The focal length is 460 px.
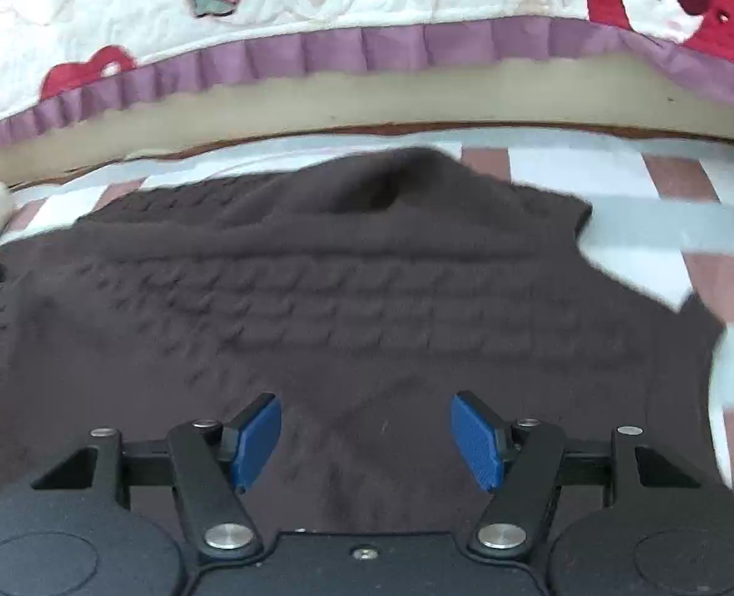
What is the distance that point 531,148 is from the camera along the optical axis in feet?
1.293

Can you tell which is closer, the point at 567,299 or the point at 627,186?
the point at 567,299

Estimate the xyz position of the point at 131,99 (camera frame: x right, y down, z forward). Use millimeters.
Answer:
(-272, -229, 450)

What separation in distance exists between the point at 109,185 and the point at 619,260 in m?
0.550

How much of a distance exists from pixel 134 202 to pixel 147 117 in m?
0.123

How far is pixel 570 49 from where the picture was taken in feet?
1.103

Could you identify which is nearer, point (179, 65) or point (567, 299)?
point (567, 299)

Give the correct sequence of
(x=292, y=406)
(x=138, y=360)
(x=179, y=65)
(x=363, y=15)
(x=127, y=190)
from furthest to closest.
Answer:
1. (x=127, y=190)
2. (x=179, y=65)
3. (x=363, y=15)
4. (x=138, y=360)
5. (x=292, y=406)

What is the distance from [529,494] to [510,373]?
0.196 meters

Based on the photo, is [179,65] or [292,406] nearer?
[292,406]

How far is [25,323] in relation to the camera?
13.65 inches

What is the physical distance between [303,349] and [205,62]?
0.324 m

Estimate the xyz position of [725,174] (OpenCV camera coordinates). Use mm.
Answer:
(344, -120, 335)

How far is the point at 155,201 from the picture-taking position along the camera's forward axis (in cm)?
42.6

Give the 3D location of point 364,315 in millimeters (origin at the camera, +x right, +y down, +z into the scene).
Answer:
(-2, 11, 291)

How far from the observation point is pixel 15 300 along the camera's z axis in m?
0.371

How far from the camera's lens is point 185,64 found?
1.350 ft

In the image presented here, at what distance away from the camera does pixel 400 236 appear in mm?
314

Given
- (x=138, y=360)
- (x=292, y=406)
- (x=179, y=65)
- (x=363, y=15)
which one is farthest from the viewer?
(x=179, y=65)

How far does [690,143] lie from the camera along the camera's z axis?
368 mm

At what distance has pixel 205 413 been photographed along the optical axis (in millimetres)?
266

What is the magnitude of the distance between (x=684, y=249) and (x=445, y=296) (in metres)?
0.197

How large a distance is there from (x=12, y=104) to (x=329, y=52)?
46.3cm
